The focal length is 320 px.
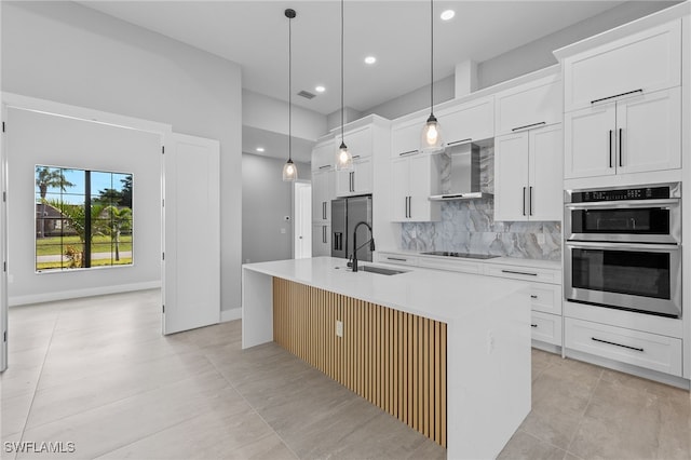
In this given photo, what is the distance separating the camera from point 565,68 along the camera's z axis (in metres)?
2.79

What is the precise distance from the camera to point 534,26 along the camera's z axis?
329cm

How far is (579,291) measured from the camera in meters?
2.73

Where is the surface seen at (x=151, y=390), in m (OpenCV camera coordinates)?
(-1.43, 1.18, 2.32)

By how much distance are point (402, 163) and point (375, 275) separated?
256 cm

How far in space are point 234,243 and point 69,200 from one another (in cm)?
358

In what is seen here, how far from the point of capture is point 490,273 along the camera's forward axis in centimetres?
331

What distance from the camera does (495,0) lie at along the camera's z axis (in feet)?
9.58

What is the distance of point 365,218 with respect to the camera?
4523mm

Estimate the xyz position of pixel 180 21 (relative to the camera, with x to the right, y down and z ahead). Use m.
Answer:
(-1.71, -2.17, 3.28)

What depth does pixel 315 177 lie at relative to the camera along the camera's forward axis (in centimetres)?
552

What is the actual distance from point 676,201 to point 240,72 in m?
4.60

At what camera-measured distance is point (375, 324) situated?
2.17 meters

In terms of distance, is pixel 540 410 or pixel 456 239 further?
pixel 456 239

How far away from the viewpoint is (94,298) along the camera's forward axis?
527 cm

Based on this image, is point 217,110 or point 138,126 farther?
point 217,110

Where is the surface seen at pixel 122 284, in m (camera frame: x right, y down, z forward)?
(-4.10, 1.00, 5.80)

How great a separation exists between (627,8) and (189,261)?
5.11 m

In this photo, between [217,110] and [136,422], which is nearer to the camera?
[136,422]

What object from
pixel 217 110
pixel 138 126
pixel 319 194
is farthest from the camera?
pixel 319 194

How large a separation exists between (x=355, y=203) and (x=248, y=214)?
3.32 metres

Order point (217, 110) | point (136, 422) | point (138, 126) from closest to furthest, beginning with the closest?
point (136, 422) < point (138, 126) < point (217, 110)

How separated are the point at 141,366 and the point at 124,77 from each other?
2.88 m
